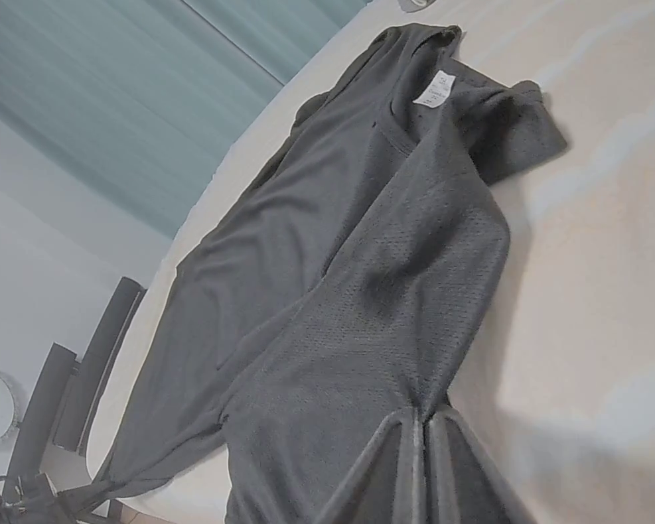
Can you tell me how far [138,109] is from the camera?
1906 mm

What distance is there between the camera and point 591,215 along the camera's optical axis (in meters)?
0.086

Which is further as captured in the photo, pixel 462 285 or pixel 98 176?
pixel 98 176

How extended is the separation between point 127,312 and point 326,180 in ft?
8.300

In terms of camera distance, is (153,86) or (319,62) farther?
(153,86)

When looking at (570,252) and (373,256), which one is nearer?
(570,252)

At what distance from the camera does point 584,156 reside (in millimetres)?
96

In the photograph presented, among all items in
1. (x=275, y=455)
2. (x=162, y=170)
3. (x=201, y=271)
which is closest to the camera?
(x=275, y=455)

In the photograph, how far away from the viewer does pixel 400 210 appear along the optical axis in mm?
124

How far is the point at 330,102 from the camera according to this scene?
0.370 meters

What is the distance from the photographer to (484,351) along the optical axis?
0.324ft

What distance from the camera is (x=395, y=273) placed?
0.124 metres

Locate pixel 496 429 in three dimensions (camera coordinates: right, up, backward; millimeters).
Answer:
(46, -49, -85)

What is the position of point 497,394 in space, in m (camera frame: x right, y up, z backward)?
(0.048, -0.040, -0.089)

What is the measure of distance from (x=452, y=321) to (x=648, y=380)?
0.060 m

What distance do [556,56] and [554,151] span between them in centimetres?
7.5

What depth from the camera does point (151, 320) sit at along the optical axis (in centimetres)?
73.0

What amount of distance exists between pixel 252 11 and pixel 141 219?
184.7 cm

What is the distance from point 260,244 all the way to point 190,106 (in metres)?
1.899

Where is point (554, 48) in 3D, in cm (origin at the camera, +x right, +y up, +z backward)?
(11.7, 11.6, -13.6)

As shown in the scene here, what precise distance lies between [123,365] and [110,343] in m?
1.717

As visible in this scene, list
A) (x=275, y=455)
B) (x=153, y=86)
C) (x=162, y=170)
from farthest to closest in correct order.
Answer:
(x=162, y=170), (x=153, y=86), (x=275, y=455)

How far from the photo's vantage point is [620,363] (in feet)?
0.209
